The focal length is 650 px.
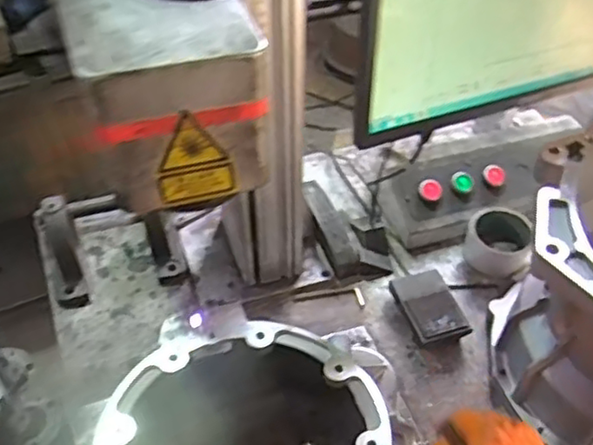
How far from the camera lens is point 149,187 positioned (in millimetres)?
405

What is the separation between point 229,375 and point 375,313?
0.21m

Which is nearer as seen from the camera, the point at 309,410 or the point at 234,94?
the point at 234,94

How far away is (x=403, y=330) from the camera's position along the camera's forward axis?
2.566 ft

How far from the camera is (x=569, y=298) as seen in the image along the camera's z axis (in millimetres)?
531

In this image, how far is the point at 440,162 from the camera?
92.8 cm

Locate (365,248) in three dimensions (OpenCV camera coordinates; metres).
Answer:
(0.096, 0.038, 0.877)

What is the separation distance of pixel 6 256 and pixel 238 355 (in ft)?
4.45

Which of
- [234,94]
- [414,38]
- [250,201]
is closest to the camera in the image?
[234,94]

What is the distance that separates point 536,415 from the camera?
2.195 ft

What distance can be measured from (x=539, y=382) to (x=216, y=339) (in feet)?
1.11

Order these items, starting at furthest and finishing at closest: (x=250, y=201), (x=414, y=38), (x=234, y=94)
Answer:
(x=250, y=201) → (x=414, y=38) → (x=234, y=94)

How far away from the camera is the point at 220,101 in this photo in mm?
380

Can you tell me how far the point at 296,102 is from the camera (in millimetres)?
660

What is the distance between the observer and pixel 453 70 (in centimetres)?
67.9

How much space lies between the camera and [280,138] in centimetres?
68.2

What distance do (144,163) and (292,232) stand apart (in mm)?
405

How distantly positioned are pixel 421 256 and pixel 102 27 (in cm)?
59.3

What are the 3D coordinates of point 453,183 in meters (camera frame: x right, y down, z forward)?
(0.220, -0.050, 0.906)

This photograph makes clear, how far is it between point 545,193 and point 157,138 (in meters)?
0.36

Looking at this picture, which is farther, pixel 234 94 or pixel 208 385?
pixel 208 385

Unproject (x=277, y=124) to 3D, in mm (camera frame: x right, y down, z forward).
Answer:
(-16, -92, 670)
